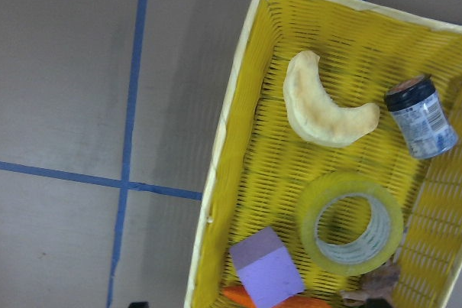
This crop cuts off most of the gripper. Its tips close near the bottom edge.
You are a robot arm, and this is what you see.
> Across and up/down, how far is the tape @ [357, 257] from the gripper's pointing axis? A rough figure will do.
It's 0.13 metres right and 0.06 metres down.
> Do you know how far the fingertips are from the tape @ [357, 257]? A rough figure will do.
0.28 metres from the fingertips.
